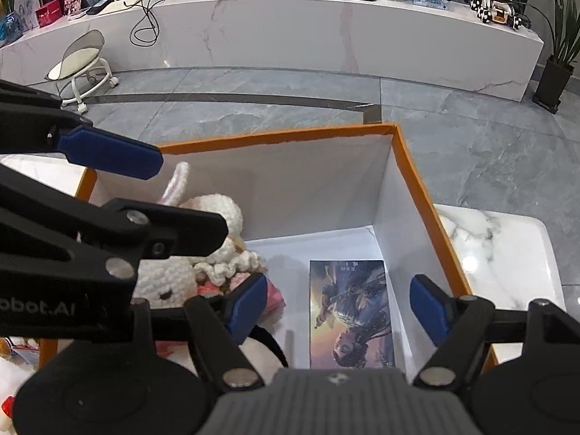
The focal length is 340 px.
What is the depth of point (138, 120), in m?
1.035
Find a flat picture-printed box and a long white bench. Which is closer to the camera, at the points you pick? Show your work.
Flat picture-printed box: pixel (350, 303), depth: about 22.8 cm
Long white bench: pixel (301, 25), depth: about 111.7 cm
Compare the depths: 22.8 < 111.7
Closer: flat picture-printed box
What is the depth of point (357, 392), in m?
0.050
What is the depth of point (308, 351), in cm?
22.6
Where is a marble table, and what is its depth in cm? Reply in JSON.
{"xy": [503, 249], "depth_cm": 30.0}
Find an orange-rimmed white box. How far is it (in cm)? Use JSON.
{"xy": [274, 139], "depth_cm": 20.6}
